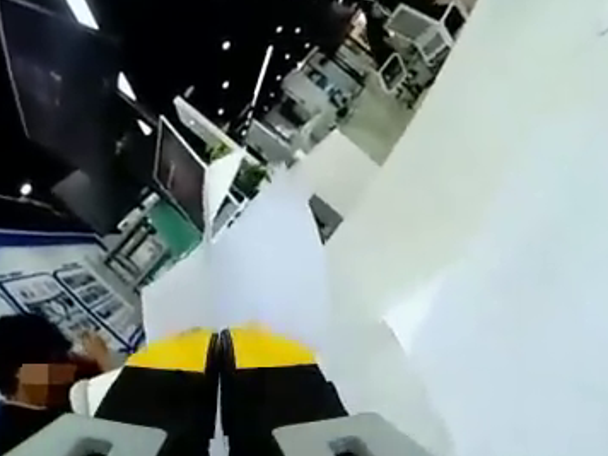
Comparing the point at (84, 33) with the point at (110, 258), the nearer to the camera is the point at (84, 33).
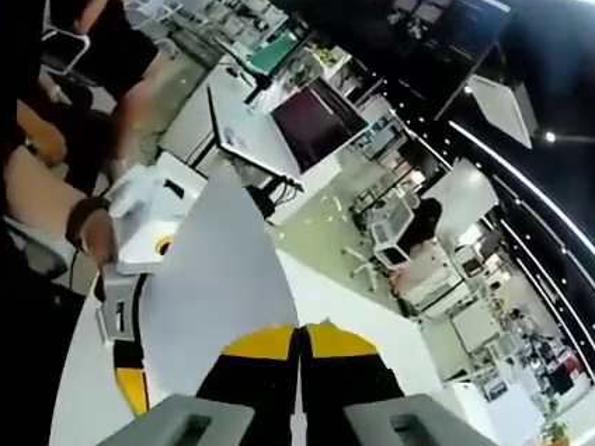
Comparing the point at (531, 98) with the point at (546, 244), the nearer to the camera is the point at (531, 98).
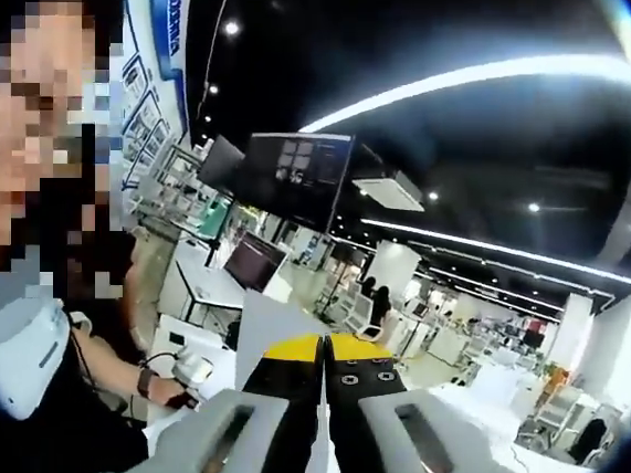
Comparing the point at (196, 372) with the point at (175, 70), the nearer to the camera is the point at (196, 372).
